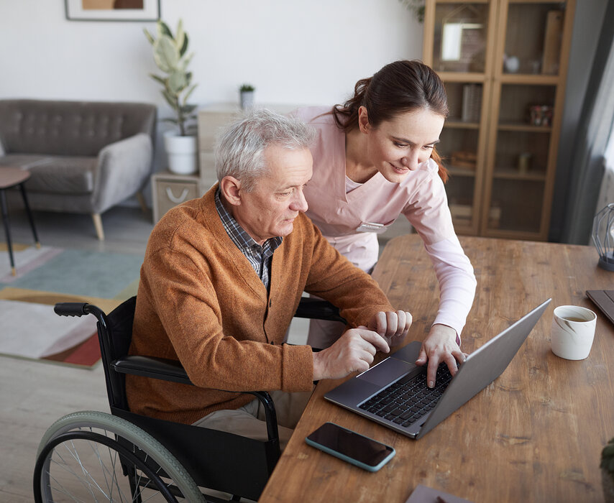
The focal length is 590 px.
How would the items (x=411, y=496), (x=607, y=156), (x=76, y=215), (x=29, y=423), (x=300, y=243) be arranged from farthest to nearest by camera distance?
(x=76, y=215), (x=607, y=156), (x=29, y=423), (x=300, y=243), (x=411, y=496)

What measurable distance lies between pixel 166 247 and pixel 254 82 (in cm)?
359

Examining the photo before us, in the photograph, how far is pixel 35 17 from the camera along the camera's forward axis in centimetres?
479

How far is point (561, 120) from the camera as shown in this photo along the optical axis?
150 inches

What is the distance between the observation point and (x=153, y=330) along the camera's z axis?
1296mm

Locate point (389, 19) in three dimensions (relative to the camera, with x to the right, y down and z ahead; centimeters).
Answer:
(58, -163, 415)

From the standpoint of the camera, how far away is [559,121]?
3.74m

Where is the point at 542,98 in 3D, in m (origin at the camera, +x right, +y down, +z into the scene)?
(1.51, -0.98, 3.77)

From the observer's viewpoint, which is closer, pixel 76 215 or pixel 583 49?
pixel 583 49

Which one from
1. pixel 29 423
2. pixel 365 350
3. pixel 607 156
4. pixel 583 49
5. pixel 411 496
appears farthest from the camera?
pixel 583 49

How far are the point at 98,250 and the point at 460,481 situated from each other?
3500 millimetres

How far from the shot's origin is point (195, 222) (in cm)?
124

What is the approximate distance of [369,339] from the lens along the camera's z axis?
46.3 inches

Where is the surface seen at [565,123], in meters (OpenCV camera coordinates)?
(1.75, -0.87, 3.99)

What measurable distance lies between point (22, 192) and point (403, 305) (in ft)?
10.1

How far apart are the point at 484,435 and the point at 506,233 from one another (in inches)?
131

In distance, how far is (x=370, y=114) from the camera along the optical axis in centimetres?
139

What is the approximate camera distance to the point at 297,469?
87cm

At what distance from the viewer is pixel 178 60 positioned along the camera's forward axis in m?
4.23

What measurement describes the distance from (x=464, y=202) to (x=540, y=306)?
10.2ft

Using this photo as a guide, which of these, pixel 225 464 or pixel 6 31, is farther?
pixel 6 31

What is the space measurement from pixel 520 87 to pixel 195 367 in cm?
335

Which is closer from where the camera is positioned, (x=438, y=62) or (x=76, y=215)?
(x=438, y=62)
